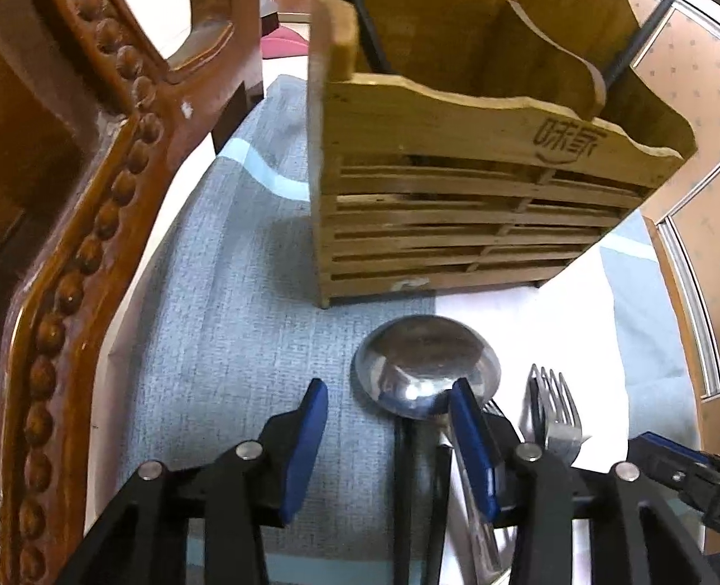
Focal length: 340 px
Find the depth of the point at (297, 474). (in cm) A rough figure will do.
8

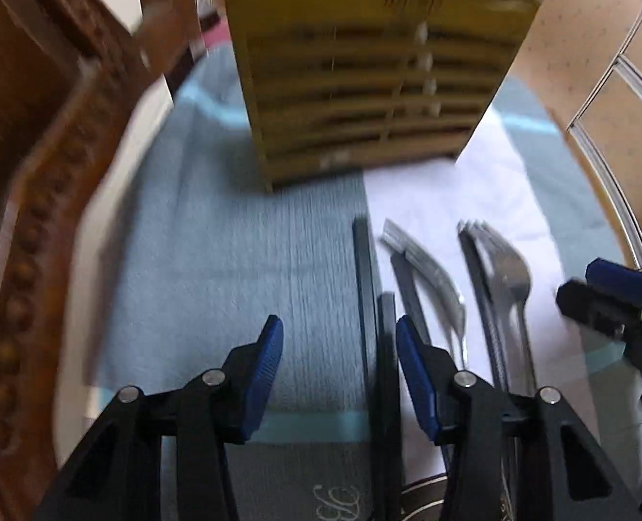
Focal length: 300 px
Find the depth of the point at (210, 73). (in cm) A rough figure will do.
19

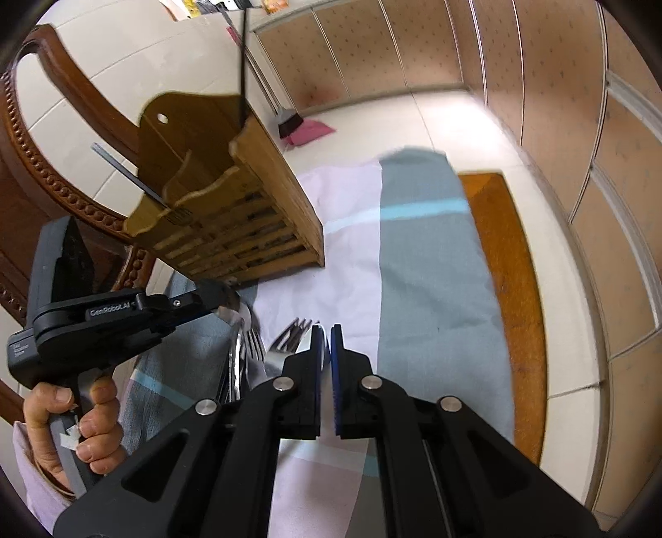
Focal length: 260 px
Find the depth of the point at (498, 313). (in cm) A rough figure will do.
15

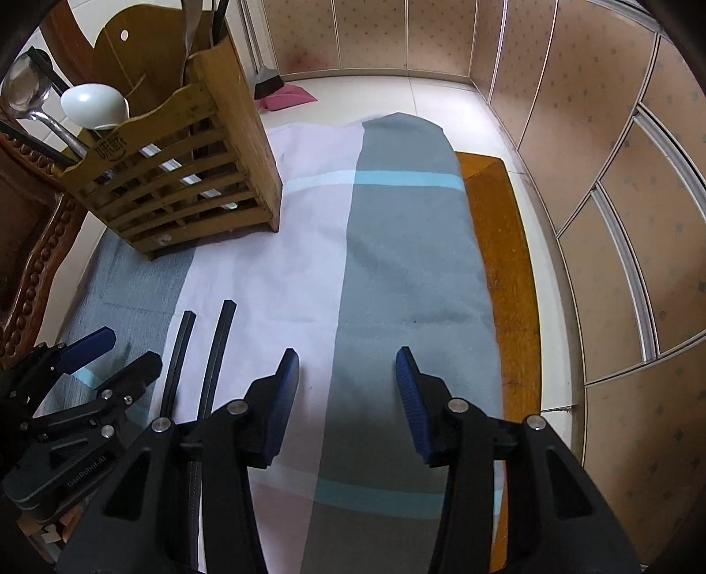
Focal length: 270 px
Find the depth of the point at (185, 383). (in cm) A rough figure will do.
15

